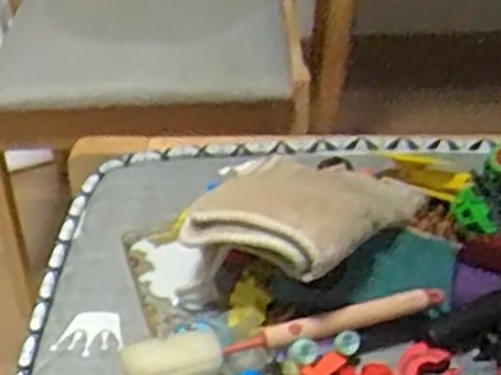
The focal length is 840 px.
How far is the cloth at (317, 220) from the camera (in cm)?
70.2
